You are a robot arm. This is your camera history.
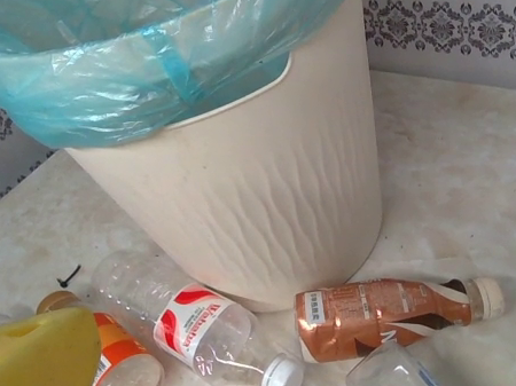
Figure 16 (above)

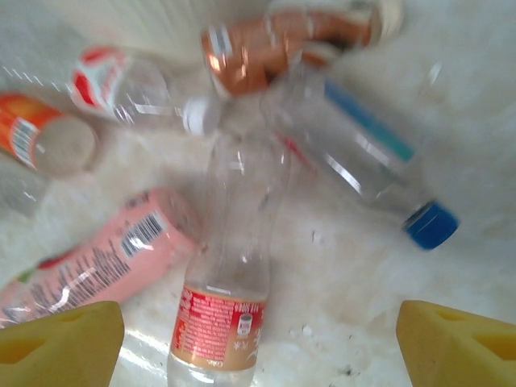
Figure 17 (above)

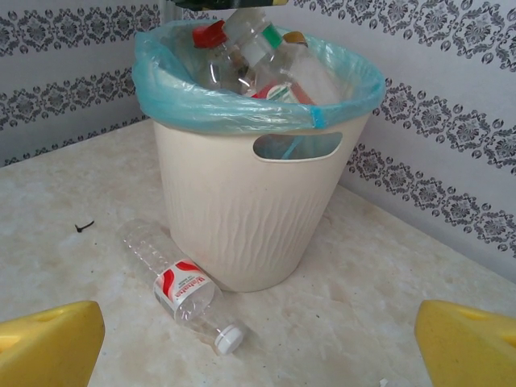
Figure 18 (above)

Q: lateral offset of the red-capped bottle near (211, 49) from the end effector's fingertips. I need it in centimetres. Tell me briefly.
5.8 centimetres to the left, approximately.

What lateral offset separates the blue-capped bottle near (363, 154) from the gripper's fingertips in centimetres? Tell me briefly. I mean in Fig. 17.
Should be 7.5 centimetres to the right.

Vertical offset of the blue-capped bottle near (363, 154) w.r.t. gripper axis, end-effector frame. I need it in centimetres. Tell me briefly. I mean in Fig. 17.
Go 0.1 centimetres up.

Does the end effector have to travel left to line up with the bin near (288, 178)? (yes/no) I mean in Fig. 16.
Yes

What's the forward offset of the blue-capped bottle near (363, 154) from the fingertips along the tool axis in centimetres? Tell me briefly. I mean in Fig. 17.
14.9 centimetres.

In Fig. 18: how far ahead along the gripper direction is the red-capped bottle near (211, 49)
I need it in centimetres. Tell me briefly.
37.1 centimetres or so.

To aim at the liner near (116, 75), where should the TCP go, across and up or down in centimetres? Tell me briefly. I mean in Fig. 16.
9.1 centimetres to the left and 1.6 centimetres up.

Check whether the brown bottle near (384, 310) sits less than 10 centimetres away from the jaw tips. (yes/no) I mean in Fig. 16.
No

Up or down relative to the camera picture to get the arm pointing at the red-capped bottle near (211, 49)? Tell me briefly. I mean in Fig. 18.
Should be up.

